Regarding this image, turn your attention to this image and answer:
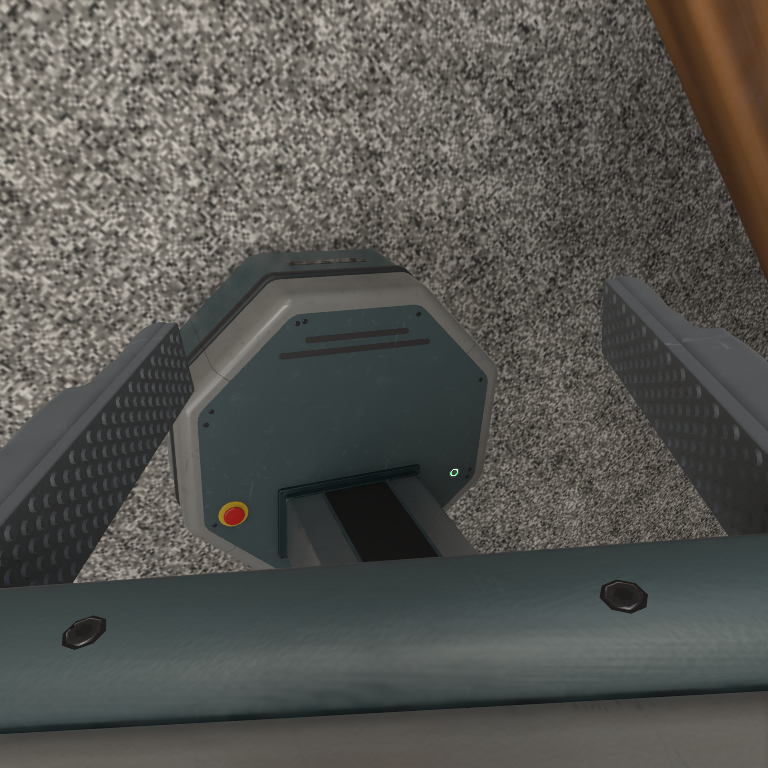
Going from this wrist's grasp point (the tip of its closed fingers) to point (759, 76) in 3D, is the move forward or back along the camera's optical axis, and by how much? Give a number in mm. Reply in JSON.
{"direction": "forward", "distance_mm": 247}

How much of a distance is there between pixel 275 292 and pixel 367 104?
397mm

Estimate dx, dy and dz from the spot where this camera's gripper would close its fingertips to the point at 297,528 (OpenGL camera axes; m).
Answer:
(-0.136, -0.239, -0.835)

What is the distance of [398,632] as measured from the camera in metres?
0.07

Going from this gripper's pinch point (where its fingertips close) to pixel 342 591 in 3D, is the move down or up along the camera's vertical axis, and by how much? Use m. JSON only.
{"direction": "down", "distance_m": 0.038}

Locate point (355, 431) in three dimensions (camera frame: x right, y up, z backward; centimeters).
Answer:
(-4.7, -7.8, -110.4)

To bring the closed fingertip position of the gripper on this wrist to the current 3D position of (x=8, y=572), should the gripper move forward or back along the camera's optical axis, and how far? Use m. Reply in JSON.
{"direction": "back", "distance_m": 0.092}

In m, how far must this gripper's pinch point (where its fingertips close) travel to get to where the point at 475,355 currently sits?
0.94

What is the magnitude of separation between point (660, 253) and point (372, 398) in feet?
2.83

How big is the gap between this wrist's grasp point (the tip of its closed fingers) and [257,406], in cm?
83.0

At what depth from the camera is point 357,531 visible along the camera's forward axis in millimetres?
1025

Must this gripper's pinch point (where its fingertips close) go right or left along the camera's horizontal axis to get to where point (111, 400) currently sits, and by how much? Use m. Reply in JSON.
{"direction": "left", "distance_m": 0.067}

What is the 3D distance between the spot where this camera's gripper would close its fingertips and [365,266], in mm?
926

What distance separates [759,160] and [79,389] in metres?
0.51

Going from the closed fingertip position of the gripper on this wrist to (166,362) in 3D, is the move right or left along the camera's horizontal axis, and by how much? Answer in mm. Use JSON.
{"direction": "left", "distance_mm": 65}

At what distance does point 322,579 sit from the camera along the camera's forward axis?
7.8 cm

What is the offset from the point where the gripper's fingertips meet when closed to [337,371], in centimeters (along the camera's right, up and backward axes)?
(-7.4, 0.5, -83.4)

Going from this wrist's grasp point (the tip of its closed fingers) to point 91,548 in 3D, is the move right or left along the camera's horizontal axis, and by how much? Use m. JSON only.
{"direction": "left", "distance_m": 0.065}

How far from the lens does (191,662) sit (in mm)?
69

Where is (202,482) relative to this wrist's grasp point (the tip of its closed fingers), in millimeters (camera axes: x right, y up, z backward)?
(-281, -166, -825)
